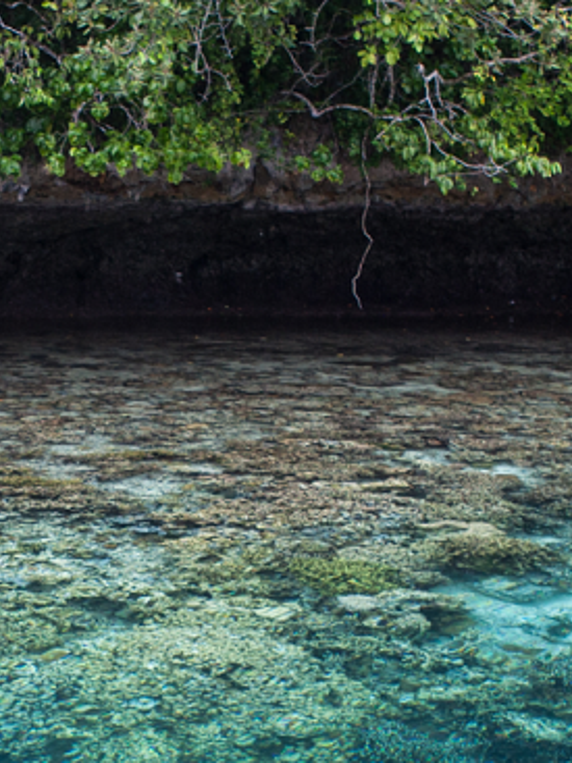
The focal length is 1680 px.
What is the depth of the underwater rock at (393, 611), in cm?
375.2
